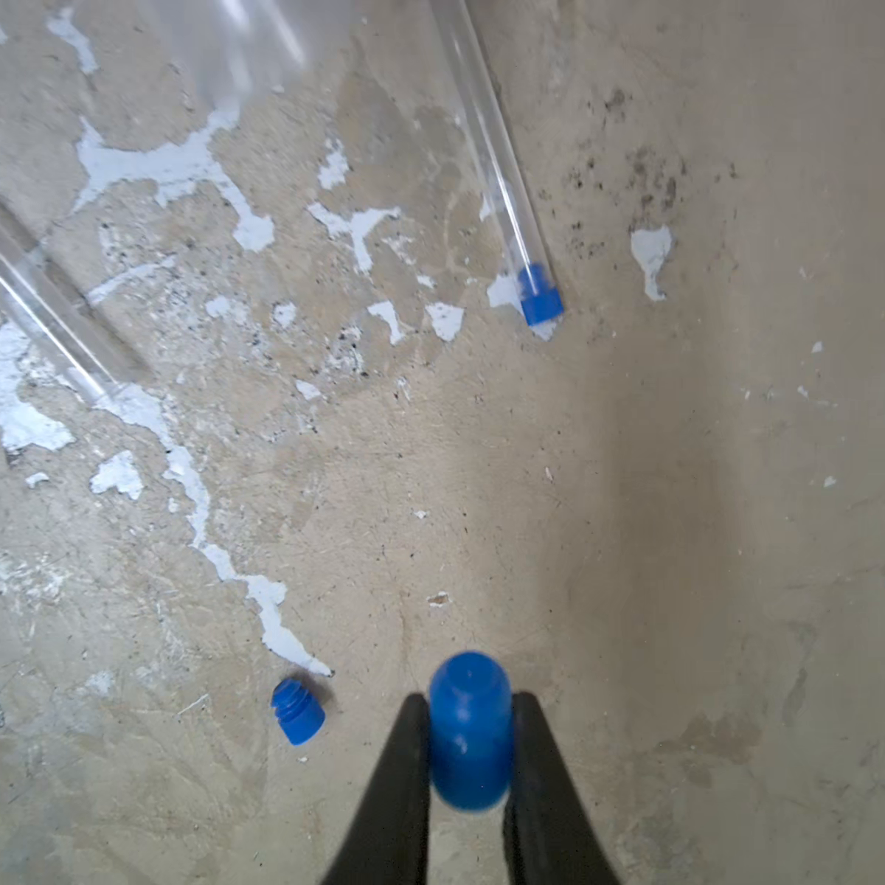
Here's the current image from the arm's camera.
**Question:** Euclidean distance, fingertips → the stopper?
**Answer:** The stopper is 1.7 cm away.

